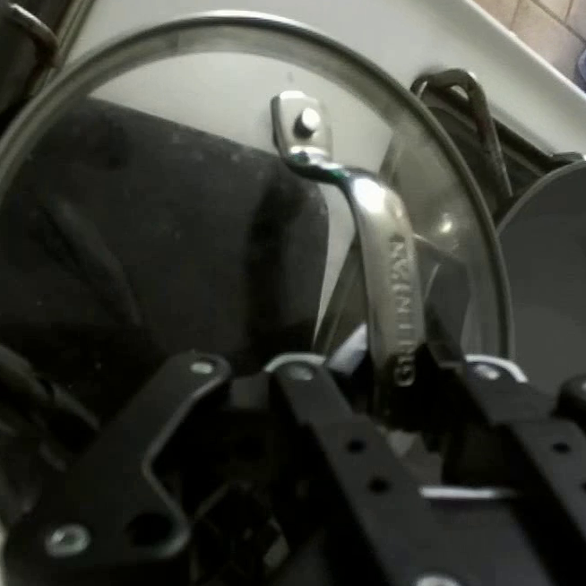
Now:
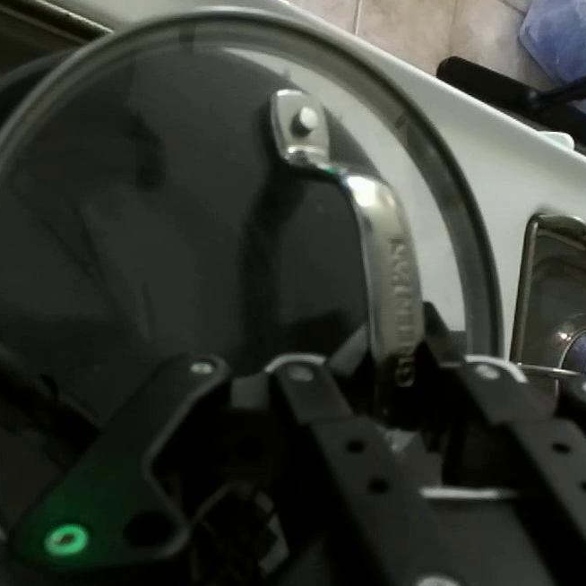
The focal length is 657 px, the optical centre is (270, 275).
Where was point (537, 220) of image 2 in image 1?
[435, 76]
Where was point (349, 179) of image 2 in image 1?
moved
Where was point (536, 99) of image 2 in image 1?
hidden
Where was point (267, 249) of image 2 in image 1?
moved
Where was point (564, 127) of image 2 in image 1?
out of view
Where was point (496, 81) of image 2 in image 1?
hidden
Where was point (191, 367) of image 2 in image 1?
moved
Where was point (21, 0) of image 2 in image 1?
out of view
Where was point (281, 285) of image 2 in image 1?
moved
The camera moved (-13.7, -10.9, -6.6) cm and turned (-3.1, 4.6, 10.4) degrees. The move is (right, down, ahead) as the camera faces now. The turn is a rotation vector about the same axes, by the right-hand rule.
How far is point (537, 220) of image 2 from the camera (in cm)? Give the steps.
Match in image 1: (435, 76)
Lens distortion: small
With the camera's turn undone = (435, 76) rotated by (3.1, -4.6, -10.4) degrees = (341, 18)
Shift in y = 18 - 220 = -202 px
Pixels from centre = 18 - 275 = -257 px
Depth = (focal length * move down - pixels from centre * move ahead) / shift = (657 * (-10.9) - (-257) * (-6.6)) / (-202) = (-7161.3 - 1696.2) / (-202) = -8857.5 / (-202) = 43.8 cm
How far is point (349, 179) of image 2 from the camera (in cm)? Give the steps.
Match in image 1: it moved, so can't triangulate
Depth by eye ≈ 15.9 cm
